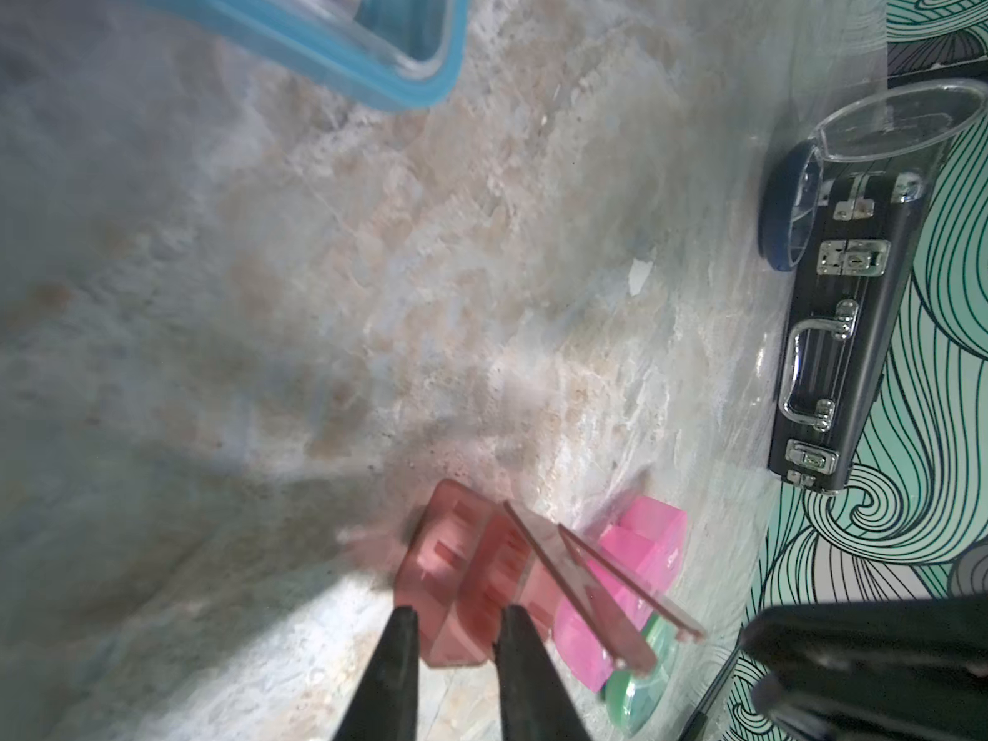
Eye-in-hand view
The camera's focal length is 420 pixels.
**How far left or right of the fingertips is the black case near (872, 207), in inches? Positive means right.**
12.1

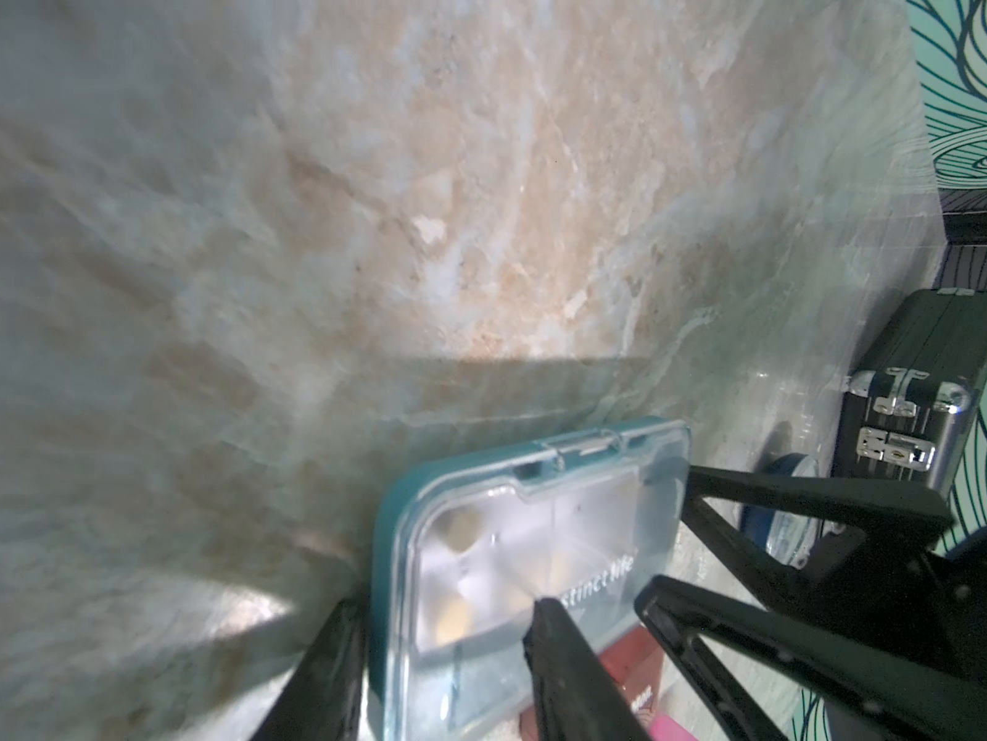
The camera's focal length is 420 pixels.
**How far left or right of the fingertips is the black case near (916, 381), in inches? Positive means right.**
14.0

